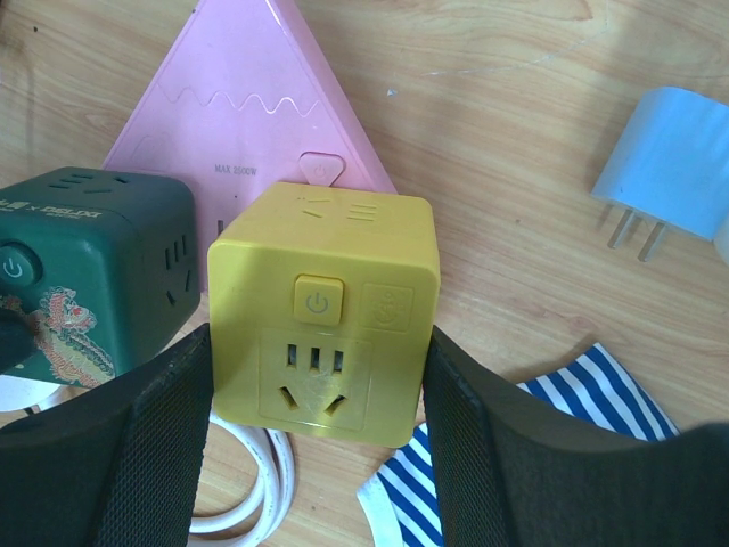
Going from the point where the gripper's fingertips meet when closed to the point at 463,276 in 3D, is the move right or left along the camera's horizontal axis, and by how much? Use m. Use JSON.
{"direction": "right", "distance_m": 0.056}

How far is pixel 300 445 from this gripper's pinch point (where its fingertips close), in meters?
0.111

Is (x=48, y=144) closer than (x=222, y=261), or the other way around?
(x=222, y=261)

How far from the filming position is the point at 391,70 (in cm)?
20.0

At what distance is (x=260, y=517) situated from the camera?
237 millimetres

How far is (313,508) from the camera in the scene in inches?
9.58

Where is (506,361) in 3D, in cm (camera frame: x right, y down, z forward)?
(6.2, 3.9, 22.0)

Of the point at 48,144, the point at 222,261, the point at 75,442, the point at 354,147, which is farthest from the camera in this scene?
the point at 48,144

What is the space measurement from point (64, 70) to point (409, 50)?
0.154 m

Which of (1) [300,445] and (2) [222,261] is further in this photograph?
(1) [300,445]

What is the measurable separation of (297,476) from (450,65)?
0.658 ft

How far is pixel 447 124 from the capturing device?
0.664 ft

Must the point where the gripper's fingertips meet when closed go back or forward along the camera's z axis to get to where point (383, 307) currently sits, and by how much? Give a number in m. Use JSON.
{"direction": "back", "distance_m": 0.026}

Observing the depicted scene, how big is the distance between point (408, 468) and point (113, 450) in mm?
172

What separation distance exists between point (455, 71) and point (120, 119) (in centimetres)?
14.8

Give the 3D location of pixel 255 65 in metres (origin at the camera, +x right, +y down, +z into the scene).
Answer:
(-0.036, -0.069, 0.160)

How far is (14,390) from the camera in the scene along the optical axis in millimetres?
214

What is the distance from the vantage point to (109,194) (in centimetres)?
15.0

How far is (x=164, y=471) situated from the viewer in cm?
9.8

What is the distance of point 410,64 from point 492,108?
0.124 feet

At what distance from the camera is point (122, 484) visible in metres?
0.079

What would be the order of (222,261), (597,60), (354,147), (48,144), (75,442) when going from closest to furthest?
(75,442)
(222,261)
(354,147)
(597,60)
(48,144)

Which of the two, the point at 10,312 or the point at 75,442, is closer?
the point at 75,442

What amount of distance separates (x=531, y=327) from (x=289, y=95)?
5.45 inches

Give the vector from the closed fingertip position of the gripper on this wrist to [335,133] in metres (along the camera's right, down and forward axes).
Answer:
(0.004, -0.066, 0.017)

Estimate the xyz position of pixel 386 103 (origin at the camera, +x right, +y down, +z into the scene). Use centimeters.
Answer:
(0.9, -7.1, 20.3)

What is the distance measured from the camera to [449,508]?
0.355ft
